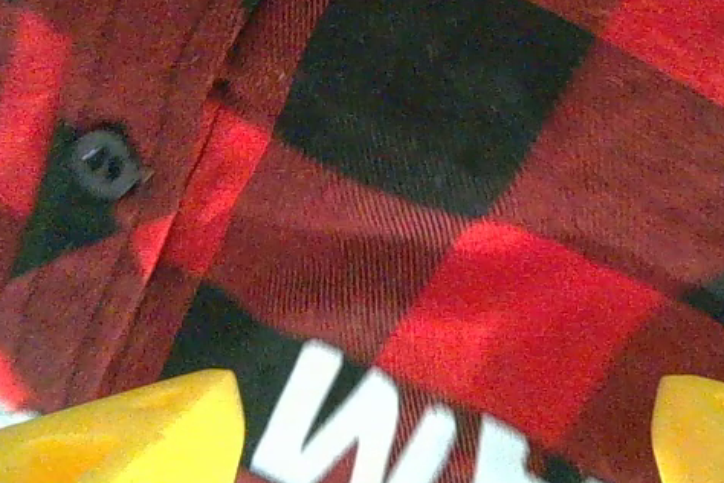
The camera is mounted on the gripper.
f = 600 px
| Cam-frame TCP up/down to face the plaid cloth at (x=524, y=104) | up |
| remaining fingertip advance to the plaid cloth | 5.1 cm |
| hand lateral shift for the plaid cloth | 1.6 cm to the right |
